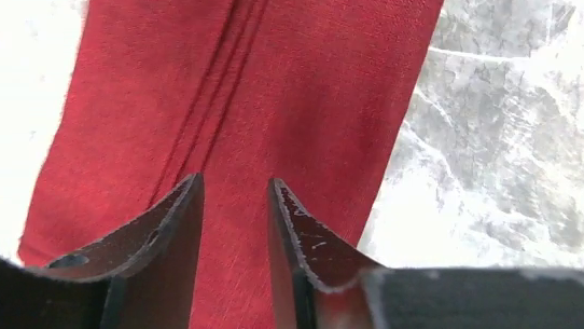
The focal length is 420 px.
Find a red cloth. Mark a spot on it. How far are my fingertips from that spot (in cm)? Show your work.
Where the fingertips would meet: at (234, 187), depth ≈ 14.9 cm
Red cloth: at (264, 11), depth ≈ 20.9 cm
Ahead = object depth − fingertip depth = 20.9 − 14.9 = 6.0 cm
Right of the fingertips ≈ 1.2 cm
Down from the fingertips ≈ -8.0 cm
Distance = √(ahead² + right² + down²) = √(6.0² + 1.2² + (-8.0)²) = 10.1 cm
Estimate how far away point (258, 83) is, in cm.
21.2
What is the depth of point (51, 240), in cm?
24.6
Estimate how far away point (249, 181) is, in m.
0.217
